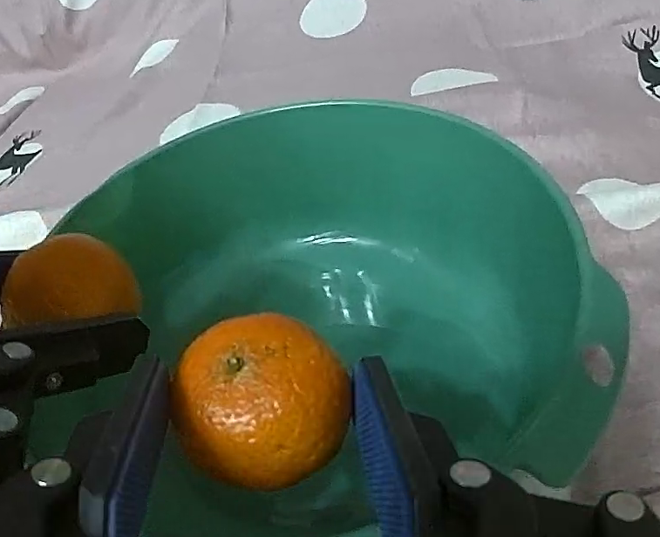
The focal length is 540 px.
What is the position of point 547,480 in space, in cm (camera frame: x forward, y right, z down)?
(11.2, 5.2, 5.0)

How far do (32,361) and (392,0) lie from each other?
1.603 ft

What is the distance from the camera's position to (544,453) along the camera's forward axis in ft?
0.374

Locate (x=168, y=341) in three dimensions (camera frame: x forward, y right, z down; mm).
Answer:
(243, -75, 35)

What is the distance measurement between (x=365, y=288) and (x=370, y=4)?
13.96 inches

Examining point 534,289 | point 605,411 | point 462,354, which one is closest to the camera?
point 605,411

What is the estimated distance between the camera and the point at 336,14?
49.0cm

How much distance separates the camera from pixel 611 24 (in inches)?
15.66

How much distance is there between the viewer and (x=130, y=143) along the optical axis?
0.415 metres

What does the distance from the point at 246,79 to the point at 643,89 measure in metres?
0.343

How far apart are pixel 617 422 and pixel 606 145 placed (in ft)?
0.639

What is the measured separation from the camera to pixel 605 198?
267 mm

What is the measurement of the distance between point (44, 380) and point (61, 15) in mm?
607

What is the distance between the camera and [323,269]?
0.265 metres

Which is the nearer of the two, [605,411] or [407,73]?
[605,411]

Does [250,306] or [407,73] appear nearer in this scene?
[250,306]

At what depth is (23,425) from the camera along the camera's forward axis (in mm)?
89

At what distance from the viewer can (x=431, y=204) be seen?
0.243 m

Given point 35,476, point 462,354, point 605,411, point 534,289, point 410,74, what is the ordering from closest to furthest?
point 35,476 → point 605,411 → point 534,289 → point 462,354 → point 410,74

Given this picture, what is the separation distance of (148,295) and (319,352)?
0.158m

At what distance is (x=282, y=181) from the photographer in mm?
265

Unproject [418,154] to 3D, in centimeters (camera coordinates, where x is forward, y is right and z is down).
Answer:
(23.6, 4.0, -5.1)

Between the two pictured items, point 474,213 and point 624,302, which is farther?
point 474,213
